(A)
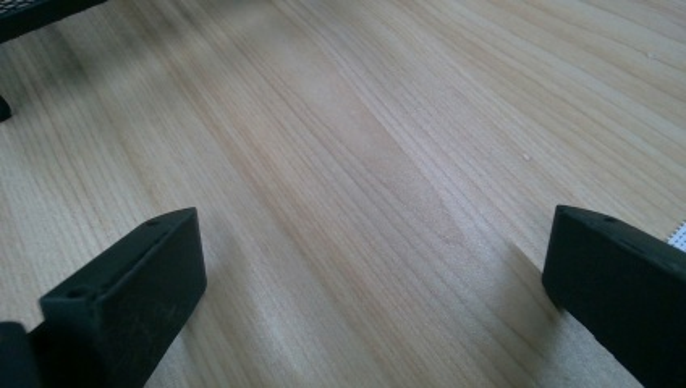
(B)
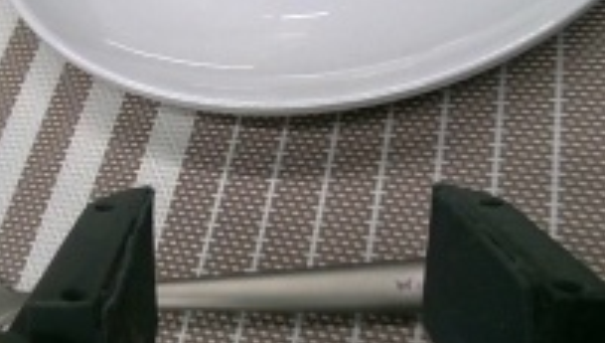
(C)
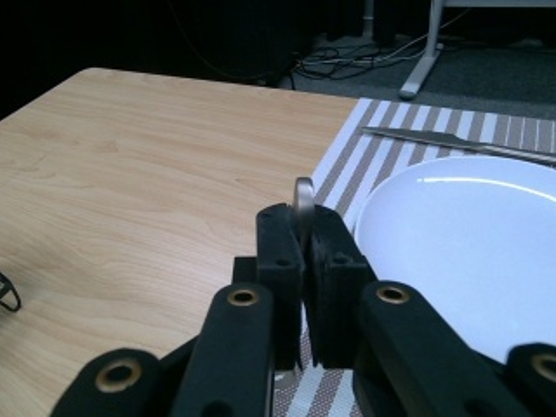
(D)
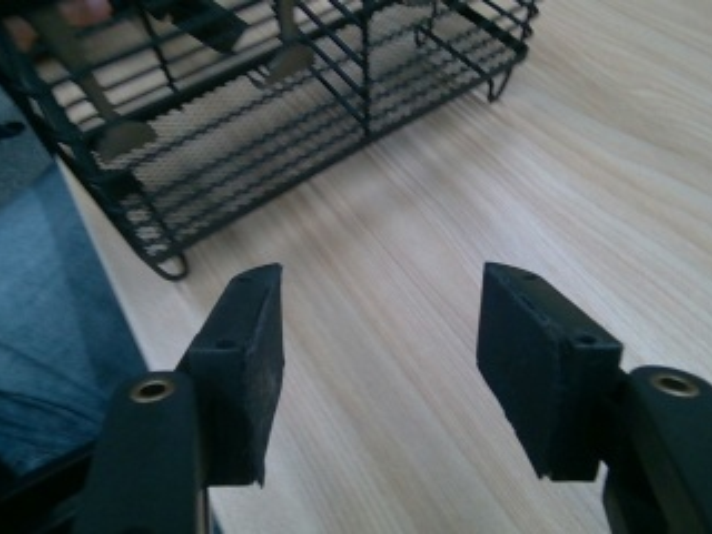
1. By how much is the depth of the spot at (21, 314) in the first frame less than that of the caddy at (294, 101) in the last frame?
17.4 centimeters
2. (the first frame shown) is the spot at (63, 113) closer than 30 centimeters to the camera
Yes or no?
yes
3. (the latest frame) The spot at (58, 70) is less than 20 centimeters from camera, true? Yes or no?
no
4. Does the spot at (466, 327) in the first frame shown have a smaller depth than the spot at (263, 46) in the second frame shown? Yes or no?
yes
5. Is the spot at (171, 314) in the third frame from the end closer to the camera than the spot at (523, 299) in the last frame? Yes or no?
no
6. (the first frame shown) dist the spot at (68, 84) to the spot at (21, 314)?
8.2 centimeters
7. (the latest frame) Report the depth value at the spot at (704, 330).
18.8 centimeters
